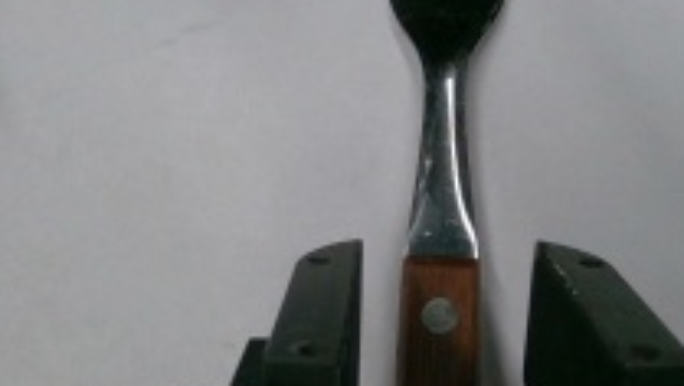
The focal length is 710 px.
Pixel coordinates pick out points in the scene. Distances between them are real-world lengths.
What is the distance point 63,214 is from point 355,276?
0.233ft

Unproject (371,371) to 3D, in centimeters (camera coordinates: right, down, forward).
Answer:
(0.5, 3.0, 11.9)

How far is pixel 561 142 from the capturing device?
0.131 meters

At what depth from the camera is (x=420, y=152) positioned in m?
0.133

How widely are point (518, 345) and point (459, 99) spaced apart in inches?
1.86

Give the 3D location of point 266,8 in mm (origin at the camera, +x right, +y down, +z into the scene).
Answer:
(-15, -38, 149)

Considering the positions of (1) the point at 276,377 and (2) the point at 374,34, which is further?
(2) the point at 374,34

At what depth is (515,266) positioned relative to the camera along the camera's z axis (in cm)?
12.3

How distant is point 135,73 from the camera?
0.147 metres

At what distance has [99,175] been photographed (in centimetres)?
14.0

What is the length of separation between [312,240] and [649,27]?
77 mm

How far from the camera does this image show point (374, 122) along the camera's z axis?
137 mm

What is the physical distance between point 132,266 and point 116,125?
0.097 feet

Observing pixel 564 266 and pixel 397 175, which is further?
pixel 397 175

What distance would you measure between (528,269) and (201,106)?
70 mm

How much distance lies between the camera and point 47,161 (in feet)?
0.467

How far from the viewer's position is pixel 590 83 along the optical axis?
134 mm

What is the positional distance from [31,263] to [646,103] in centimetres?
11.9

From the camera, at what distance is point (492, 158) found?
13.1 centimetres

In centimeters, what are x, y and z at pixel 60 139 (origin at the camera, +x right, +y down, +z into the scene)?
(-5.5, -1.0, 14.4)
